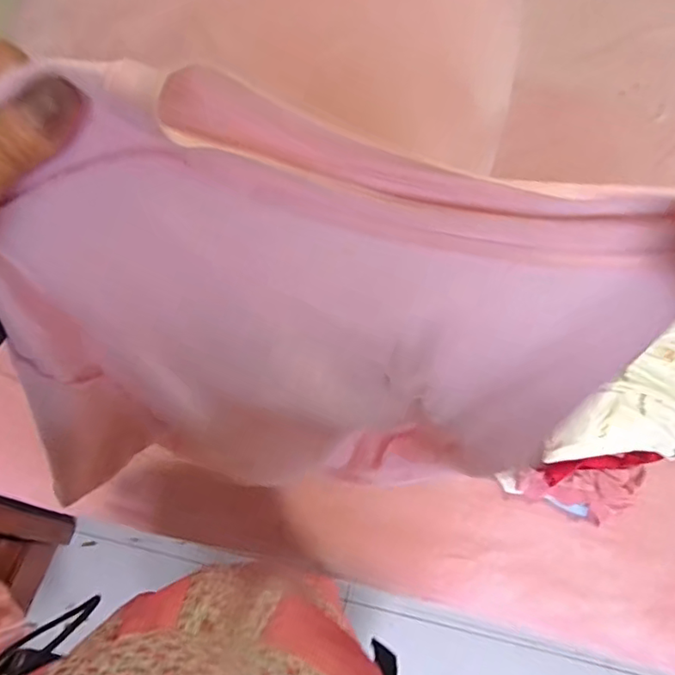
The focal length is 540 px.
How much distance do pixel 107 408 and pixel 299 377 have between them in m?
0.137

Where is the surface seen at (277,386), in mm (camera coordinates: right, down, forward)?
(-37, 30, 325)

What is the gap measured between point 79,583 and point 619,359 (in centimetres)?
130.4

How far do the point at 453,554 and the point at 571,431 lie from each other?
251mm

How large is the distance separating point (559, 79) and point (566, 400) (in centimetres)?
116.8

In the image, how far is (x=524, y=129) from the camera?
1047 mm

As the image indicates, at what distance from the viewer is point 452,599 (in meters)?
0.819

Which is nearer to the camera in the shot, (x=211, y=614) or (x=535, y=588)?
(x=211, y=614)

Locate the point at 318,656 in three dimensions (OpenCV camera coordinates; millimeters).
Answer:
(-15, 253, 419)

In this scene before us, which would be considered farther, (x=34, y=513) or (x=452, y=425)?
(x=34, y=513)

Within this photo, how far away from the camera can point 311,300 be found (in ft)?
0.896

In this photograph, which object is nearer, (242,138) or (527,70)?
(242,138)

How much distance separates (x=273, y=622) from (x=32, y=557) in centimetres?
84.5

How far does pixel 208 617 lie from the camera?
428mm

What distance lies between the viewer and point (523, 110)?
3.614ft

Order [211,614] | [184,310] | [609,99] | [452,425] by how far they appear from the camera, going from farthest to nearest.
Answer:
[609,99], [211,614], [452,425], [184,310]

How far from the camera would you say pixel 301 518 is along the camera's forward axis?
797 millimetres

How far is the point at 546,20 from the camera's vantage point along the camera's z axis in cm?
134.8

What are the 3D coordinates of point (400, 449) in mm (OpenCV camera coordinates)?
(62, 113, 542)

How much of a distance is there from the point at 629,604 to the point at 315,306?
80.2 cm

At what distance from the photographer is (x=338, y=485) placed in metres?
0.812

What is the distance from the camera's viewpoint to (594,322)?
0.290 meters

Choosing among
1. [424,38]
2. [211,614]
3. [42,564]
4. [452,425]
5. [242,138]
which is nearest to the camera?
[242,138]
